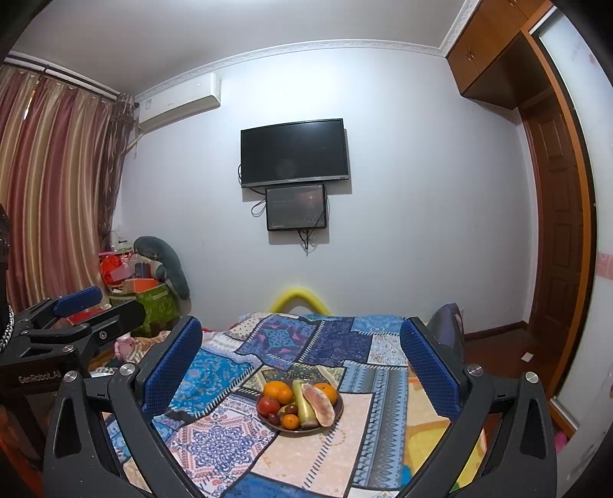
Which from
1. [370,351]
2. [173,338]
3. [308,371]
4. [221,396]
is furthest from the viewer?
[370,351]

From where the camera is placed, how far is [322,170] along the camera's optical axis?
1.462m

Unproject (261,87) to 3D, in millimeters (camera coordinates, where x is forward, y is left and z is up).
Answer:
(1508, 293, 1298)

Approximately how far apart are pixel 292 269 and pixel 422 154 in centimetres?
124.5

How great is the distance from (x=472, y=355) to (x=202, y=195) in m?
2.412

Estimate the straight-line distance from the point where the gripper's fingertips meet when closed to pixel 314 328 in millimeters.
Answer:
755

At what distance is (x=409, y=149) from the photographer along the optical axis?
4.647 feet

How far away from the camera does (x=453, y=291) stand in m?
1.475

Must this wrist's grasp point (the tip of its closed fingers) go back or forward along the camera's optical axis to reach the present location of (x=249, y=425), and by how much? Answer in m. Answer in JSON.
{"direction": "forward", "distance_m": 0.263}

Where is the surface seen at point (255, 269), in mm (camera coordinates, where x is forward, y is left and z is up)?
(1668, 313, -114)

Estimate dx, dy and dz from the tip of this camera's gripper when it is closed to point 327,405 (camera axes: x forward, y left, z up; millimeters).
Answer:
(280, -56, -271)

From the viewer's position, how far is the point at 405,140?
1412 mm

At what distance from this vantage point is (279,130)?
147.0cm

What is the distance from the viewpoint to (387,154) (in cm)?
144.6

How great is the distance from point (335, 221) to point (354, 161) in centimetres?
43.4

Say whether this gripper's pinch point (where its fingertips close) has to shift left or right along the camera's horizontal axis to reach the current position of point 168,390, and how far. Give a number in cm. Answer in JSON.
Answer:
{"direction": "left", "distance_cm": 5.7}

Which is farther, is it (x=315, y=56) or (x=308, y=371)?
(x=315, y=56)

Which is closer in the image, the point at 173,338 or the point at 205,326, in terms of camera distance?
the point at 173,338

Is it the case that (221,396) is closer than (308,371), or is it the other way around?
(221,396)

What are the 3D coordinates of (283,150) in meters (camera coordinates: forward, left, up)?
(1.481, 0.104, 0.690)

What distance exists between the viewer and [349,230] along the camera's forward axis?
154.2 centimetres

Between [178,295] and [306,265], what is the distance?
1034 millimetres

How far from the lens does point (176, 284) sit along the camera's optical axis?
163.8 cm

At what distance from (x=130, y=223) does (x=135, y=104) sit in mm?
1276

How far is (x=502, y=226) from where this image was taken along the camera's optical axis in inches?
53.26

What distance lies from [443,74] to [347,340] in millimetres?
2144

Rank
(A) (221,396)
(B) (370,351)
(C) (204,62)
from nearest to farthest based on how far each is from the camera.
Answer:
1. (A) (221,396)
2. (B) (370,351)
3. (C) (204,62)
